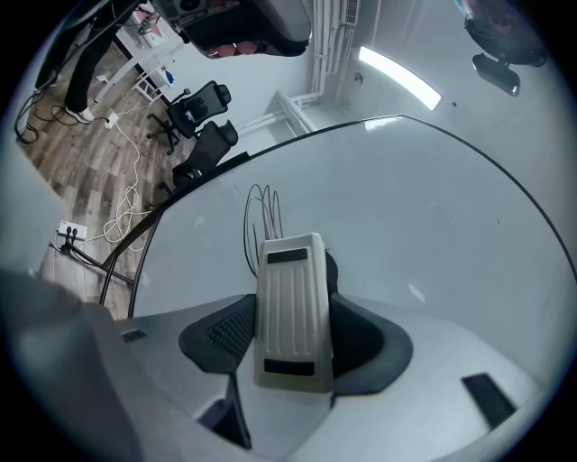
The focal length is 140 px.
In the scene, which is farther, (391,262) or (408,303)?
(391,262)

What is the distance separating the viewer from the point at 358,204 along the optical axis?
154 millimetres

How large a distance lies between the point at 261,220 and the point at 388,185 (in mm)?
178

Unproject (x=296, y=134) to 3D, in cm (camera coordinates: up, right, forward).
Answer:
(174.4, 7.2, 218.4)

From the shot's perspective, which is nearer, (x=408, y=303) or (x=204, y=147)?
(x=408, y=303)

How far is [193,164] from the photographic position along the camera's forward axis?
100.6cm

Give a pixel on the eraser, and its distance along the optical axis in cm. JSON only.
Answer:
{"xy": [291, 287], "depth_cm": 8.9}

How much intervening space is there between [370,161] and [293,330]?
0.830 ft

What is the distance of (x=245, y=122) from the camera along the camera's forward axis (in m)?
2.187

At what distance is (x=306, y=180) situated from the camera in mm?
207

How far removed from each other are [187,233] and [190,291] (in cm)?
12.3

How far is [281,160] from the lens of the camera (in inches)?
10.73

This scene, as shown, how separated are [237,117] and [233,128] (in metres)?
1.492

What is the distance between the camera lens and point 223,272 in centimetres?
14.9

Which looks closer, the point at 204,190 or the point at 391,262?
the point at 391,262

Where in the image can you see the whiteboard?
(434, 235)

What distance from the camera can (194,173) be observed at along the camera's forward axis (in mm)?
879

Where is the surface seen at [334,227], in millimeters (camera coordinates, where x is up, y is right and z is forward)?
(3, 45, 145)

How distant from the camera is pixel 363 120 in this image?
0.320m
